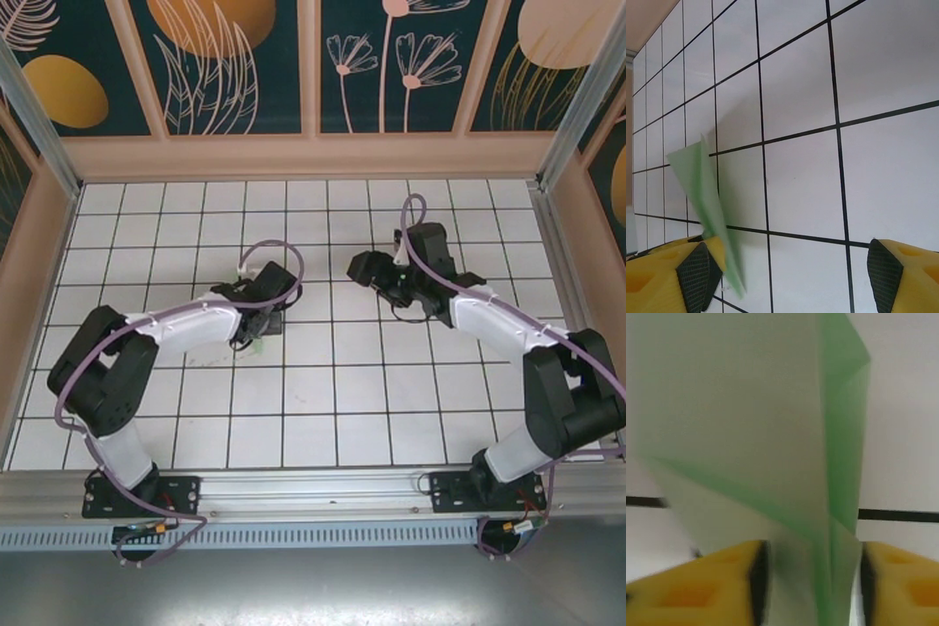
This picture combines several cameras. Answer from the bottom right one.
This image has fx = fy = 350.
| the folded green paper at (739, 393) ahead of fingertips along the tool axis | 5.6 centimeters |
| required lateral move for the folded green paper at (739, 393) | Left |
